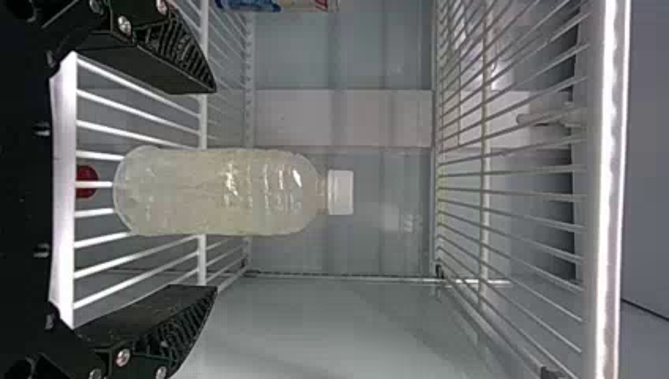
<question>Would cropping away the left half of this picture keep the bottle at (224, 191) in view?</question>
<answer>no</answer>
<question>Counting the bottle at (224, 191) and the white cap at (340, 177), how many lie further right in the image than the white cap at (340, 177): one or none?</question>
<answer>none</answer>
